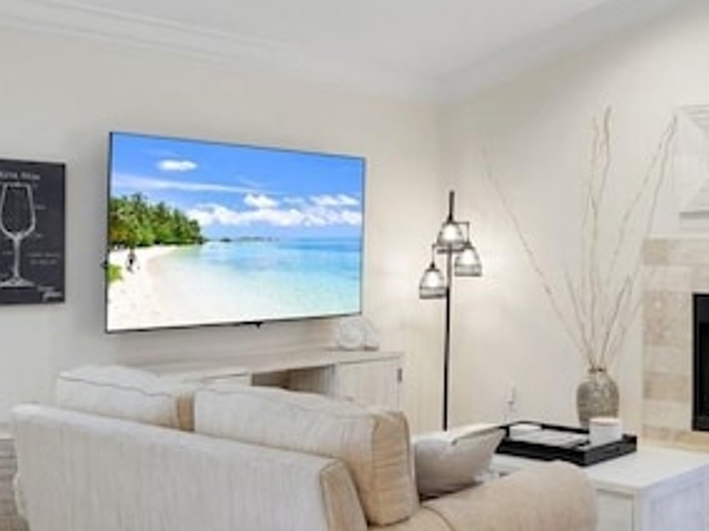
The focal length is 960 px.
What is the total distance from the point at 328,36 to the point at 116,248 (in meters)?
1.75

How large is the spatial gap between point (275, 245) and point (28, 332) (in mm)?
1384

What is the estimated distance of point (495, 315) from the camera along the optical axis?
6.29 m

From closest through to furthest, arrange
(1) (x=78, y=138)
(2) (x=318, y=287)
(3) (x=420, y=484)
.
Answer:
(3) (x=420, y=484) < (1) (x=78, y=138) < (2) (x=318, y=287)

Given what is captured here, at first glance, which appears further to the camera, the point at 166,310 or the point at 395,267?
the point at 395,267

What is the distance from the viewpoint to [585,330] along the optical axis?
228 inches

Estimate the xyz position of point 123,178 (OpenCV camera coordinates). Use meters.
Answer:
(-1.09, -0.42, 4.81)

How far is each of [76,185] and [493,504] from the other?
3107 millimetres

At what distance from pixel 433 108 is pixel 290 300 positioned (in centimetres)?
188

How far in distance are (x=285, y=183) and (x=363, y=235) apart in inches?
28.9

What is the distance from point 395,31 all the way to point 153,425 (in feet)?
11.5

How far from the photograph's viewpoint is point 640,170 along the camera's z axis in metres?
5.52

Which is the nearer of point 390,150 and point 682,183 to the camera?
point 682,183

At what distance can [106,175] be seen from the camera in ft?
16.2

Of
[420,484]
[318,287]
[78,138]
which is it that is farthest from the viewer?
[318,287]

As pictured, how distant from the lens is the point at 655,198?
5.44 m

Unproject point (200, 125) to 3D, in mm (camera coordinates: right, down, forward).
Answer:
(-812, -753, 5345)

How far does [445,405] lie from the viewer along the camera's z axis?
6402mm

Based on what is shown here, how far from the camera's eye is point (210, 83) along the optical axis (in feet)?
17.7

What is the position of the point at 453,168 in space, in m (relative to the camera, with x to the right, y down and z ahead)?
(0.68, -0.67, 6.57)

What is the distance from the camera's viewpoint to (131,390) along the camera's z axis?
9.36 ft

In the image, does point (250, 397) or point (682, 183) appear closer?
point (250, 397)

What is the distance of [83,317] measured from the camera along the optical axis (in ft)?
15.9
